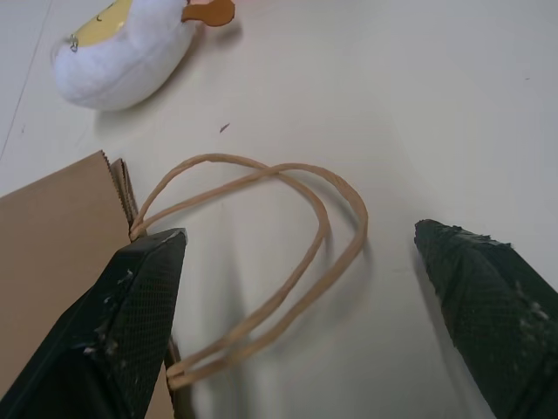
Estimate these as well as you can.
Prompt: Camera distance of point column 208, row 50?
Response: The camera is 23 cm from point column 208, row 50.

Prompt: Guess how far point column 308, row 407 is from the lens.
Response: 11 cm from the camera.

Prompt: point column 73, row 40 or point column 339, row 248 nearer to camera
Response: Looks like point column 339, row 248.

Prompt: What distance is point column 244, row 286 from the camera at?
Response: I'd estimate 14 cm.

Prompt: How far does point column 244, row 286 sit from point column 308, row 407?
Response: My estimate is 5 cm.

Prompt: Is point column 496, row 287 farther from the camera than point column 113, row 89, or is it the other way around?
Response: The farther one is point column 113, row 89.

